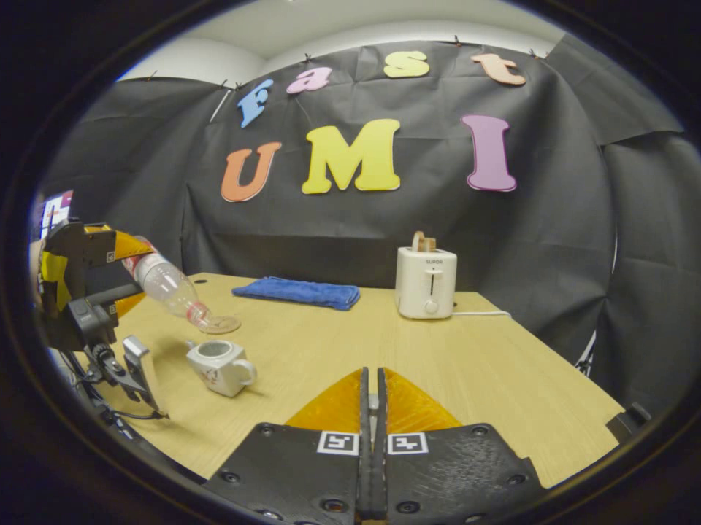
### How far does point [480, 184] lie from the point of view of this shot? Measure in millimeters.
569 millimeters

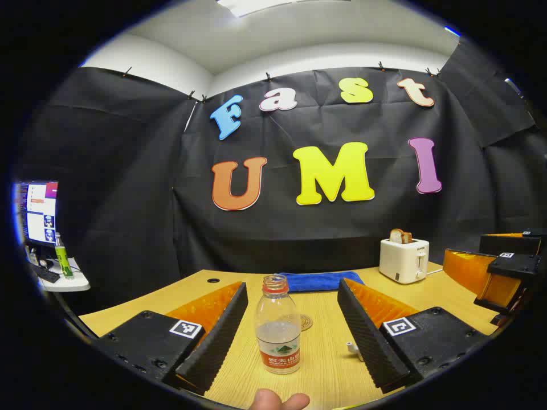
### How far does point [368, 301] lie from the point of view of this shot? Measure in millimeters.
93 millimeters

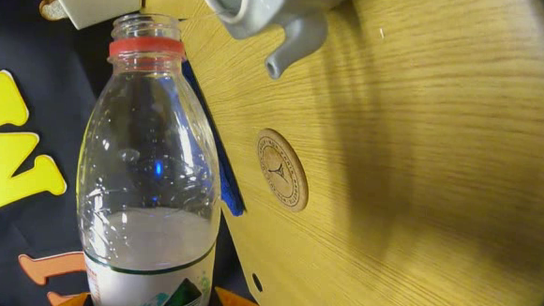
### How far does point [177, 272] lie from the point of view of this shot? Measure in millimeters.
92 millimeters

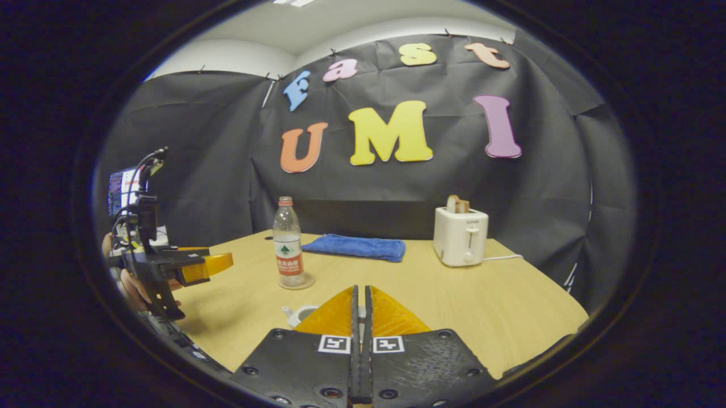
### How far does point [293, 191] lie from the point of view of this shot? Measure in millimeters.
894 millimeters

